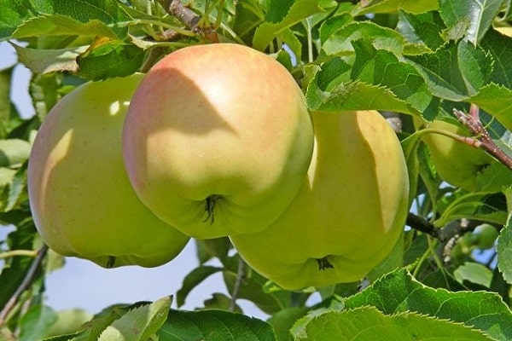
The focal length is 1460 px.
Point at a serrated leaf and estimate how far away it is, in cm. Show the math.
Position in the image: (354, 98)
Edge pixels: (306, 95), (416, 112)
Size in pixels = sqrt((416 - 306)^2 + (112 - 95)^2) = 111 px
Actual size ≈ 4.5 cm
Depth = focal length * actual size / size in pixels = 1460 * 4.5 / 111 = 59.2 cm
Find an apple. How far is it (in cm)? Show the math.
Position in the image: (217, 139)
Edge pixels: (203, 238), (230, 43)
Size in pixels = sqrt((230 - 203)^2 + (238 - 43)^2) = 197 px
Actual size ≈ 7.7 cm
Depth = focal length * actual size / size in pixels = 1460 * 7.7 / 197 = 57.1 cm
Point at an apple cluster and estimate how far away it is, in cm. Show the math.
Position in the image: (218, 171)
Edge pixels: (33, 151), (407, 192)
Size in pixels = sqrt((407 - 33)^2 + (192 - 151)^2) = 376 px
Actual size ≈ 15.6 cm
Depth = focal length * actual size / size in pixels = 1460 * 15.6 / 376 = 60.6 cm
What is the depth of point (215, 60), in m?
0.59
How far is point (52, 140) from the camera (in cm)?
62.7
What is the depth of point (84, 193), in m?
0.61
